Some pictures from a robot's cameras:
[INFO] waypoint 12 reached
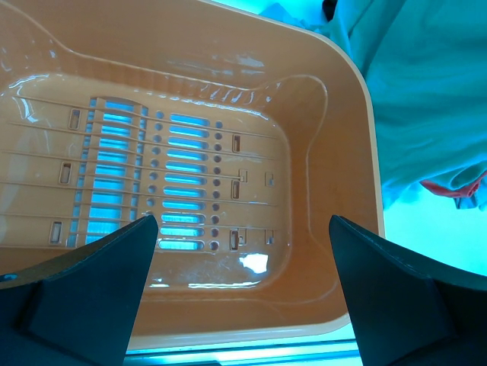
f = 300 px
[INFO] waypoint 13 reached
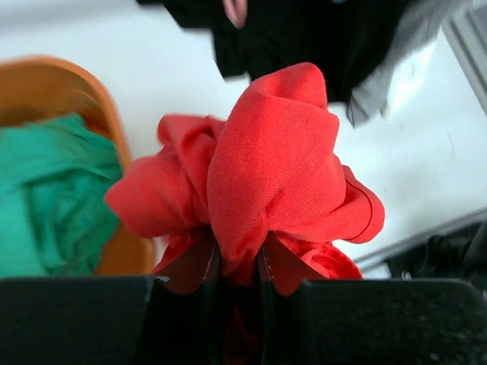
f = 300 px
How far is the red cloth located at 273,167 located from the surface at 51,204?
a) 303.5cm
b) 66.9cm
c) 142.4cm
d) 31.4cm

d)

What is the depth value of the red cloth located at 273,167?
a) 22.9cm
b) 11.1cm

b)

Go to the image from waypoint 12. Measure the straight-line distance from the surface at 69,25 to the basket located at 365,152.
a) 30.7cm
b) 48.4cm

a)

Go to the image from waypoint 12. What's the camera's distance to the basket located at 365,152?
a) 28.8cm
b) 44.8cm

a)

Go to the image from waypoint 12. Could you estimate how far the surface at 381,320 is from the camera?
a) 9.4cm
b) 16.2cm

a)

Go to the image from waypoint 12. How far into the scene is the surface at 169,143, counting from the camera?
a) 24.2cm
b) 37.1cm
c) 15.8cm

b)

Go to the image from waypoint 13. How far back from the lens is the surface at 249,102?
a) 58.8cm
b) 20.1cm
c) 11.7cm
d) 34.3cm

c)

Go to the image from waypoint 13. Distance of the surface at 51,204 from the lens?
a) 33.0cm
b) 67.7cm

a)

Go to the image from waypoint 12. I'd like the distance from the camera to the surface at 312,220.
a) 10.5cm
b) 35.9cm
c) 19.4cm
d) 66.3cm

b)

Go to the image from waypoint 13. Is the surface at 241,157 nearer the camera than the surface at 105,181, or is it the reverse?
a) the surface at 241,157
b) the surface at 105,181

a)

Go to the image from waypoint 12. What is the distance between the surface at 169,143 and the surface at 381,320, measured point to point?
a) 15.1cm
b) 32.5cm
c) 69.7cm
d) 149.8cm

b)

